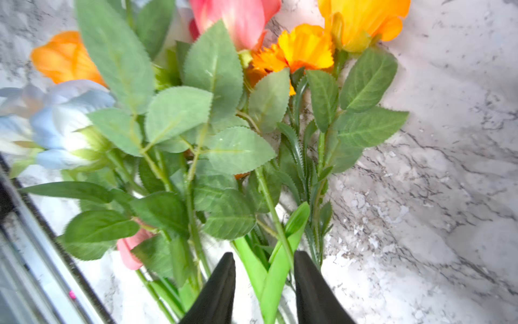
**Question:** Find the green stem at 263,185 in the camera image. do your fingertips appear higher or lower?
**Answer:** lower

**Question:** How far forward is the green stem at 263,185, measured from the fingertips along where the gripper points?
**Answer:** 5.3 centimeters

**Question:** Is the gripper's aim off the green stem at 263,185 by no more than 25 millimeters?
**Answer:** yes

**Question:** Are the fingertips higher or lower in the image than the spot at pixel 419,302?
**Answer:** higher

